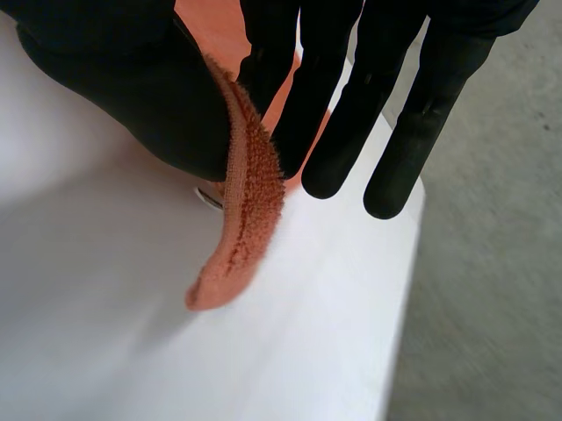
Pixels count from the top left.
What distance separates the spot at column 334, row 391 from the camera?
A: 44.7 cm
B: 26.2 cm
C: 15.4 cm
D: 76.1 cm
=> B
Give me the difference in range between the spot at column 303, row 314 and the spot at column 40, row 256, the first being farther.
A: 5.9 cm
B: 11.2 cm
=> B
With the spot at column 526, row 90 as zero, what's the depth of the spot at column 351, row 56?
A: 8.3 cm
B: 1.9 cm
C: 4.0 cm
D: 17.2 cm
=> A
